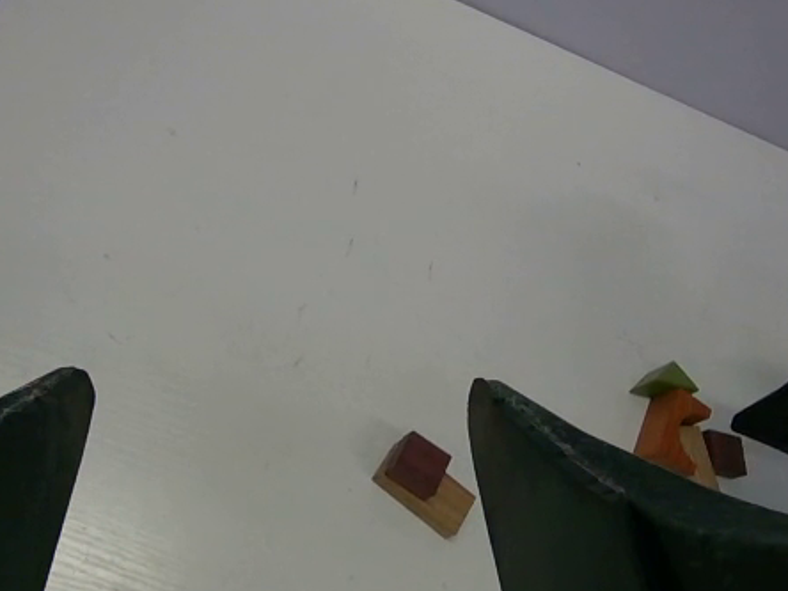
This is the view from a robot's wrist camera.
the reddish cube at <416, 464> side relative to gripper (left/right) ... Right
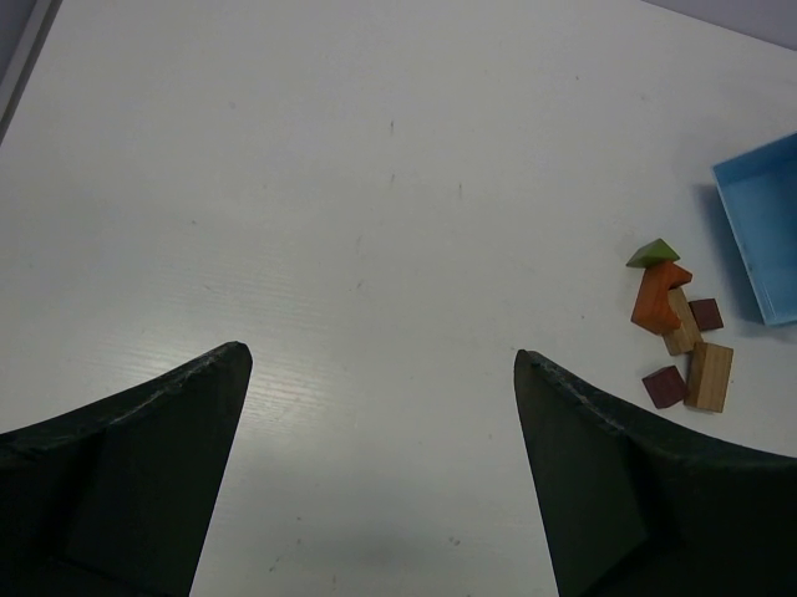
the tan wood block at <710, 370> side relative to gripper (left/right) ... Right
